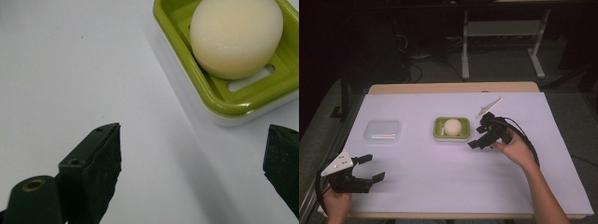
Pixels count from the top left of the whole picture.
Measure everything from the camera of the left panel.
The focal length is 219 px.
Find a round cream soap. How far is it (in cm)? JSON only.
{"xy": [236, 35], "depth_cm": 14.5}
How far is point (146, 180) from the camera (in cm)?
16.8
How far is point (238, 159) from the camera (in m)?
0.164
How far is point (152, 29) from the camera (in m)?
0.217
